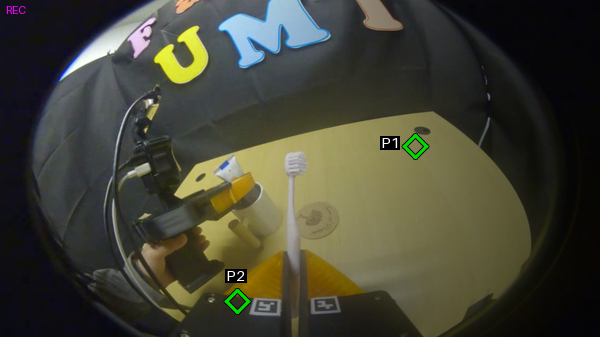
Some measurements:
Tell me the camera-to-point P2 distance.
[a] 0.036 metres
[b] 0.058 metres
b

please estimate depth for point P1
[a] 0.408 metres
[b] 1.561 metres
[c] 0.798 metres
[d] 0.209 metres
a

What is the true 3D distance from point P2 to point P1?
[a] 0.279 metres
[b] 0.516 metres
b

